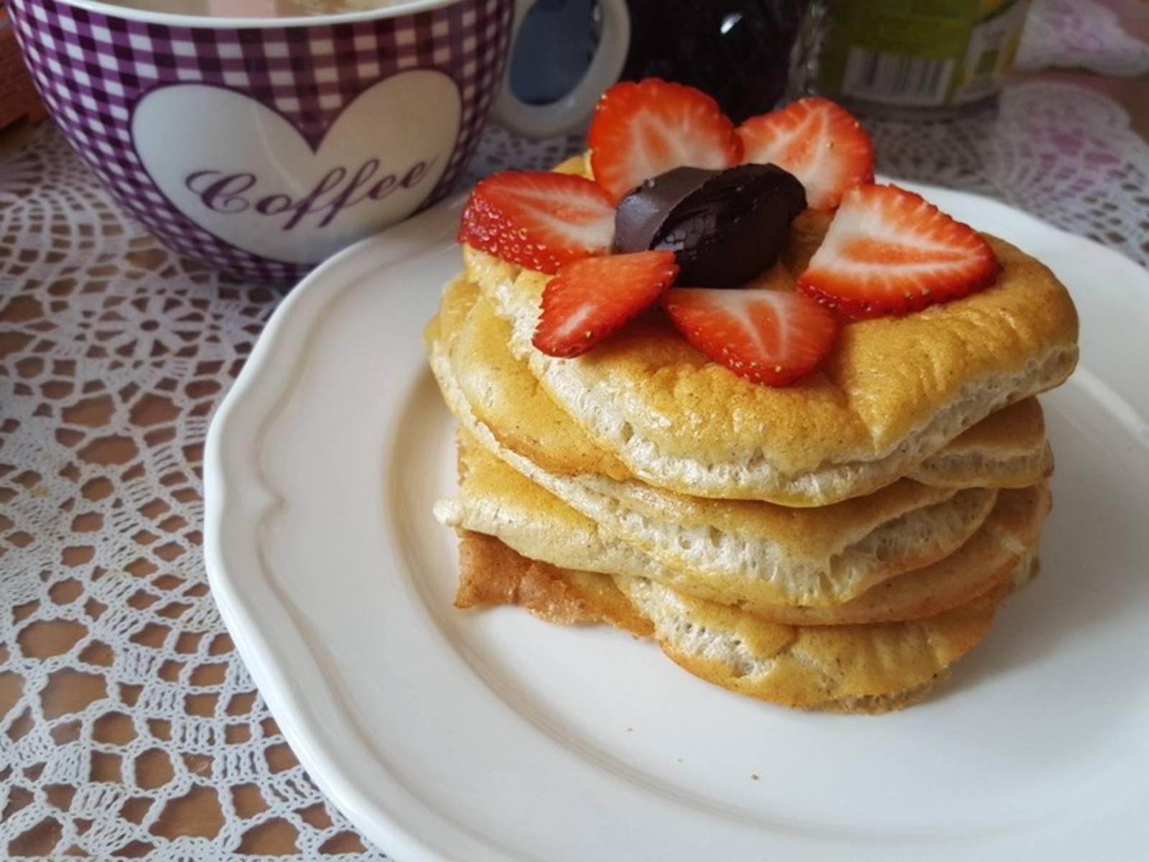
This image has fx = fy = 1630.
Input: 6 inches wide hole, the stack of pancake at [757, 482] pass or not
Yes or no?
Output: Yes.
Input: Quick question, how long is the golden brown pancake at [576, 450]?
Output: Lengthwise, the golden brown pancake at [576, 450] comes in at around 4.1 inches.
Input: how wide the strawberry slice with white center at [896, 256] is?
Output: To grasp the strawberry slice with white center at [896, 256], the gripper must open about 0.9 inches.
